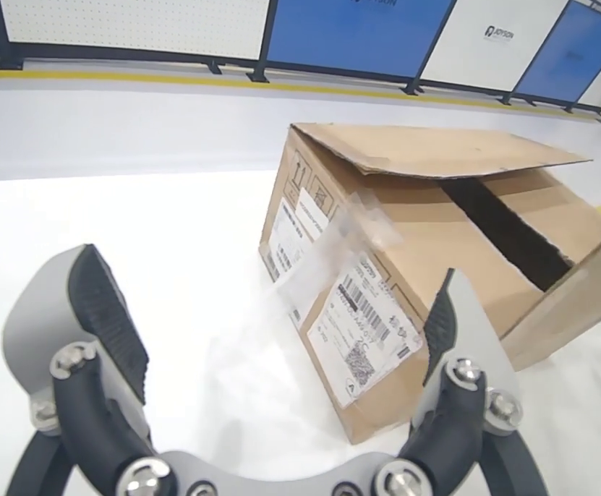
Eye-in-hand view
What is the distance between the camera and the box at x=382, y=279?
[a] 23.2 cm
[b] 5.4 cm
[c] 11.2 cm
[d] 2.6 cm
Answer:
a
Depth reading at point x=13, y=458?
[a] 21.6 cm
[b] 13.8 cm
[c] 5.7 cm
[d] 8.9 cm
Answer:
a
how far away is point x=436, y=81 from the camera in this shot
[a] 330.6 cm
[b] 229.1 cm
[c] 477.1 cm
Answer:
a
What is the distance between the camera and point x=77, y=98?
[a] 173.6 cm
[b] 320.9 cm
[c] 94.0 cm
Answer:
a
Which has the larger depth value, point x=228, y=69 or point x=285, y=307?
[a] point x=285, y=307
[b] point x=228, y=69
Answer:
b
